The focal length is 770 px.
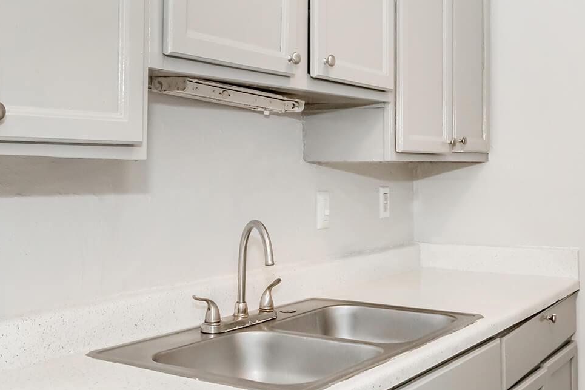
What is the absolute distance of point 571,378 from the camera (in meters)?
2.71

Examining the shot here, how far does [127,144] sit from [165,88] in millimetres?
278

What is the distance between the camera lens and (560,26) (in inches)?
111

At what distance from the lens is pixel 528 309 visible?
2.23m

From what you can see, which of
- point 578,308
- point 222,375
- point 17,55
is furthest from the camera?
point 578,308

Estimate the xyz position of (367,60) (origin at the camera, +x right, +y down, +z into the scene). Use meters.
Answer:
(0.20, -0.36, 2.12)

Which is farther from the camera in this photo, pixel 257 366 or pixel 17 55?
pixel 257 366

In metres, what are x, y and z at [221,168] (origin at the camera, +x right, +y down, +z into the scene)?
(-0.19, -0.07, 2.07)

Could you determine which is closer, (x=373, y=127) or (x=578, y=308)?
(x=373, y=127)

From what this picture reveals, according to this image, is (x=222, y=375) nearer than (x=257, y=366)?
Yes

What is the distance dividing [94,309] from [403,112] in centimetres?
112

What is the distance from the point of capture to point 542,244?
2854 millimetres

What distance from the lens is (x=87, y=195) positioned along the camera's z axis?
167 cm

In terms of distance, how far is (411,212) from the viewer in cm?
308

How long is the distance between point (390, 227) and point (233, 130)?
1005 millimetres

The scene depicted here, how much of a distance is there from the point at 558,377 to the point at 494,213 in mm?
671

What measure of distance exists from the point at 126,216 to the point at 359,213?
44.4 inches

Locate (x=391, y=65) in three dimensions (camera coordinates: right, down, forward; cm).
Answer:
(28, -37, 224)

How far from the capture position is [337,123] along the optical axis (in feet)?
7.72

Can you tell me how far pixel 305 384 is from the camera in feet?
4.33

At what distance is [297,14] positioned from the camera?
1823 millimetres

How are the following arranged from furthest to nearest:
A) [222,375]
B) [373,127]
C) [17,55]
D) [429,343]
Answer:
[373,127], [429,343], [222,375], [17,55]

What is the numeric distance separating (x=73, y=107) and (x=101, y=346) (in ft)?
2.00
